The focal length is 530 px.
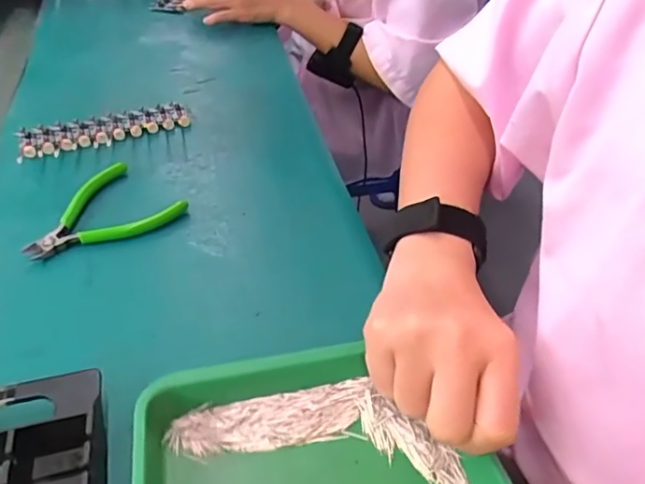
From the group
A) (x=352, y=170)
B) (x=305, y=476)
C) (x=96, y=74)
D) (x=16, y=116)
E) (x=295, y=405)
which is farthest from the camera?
(x=352, y=170)

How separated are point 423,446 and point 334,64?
0.573 meters

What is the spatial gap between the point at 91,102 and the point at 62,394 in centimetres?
44.9

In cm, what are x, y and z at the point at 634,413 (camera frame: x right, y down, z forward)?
(13.1, 7.2, 22.2)

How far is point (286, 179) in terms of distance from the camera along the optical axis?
46.4 cm

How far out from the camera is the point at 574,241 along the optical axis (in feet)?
0.809

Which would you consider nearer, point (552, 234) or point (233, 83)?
point (552, 234)

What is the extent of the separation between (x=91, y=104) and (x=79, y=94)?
0.019 meters

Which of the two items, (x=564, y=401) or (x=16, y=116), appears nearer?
(x=564, y=401)

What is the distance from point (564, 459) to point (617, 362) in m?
0.065

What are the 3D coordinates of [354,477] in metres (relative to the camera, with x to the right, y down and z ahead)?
(0.020, 0.150, 0.334)

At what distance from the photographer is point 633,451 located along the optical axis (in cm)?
22.4

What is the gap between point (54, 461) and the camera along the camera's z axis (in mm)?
275

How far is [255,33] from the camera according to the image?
0.685 m

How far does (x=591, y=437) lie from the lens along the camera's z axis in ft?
0.797

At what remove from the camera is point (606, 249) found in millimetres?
224

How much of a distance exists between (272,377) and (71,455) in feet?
0.368

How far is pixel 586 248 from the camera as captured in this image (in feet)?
0.777

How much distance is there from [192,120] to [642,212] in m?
0.436

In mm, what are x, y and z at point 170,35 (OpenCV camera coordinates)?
(-198, -269, 688)

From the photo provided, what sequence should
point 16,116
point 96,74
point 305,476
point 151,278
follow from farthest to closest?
point 96,74 > point 16,116 > point 151,278 > point 305,476

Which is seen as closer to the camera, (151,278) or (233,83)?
(151,278)

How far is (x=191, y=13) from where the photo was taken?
0.701 m
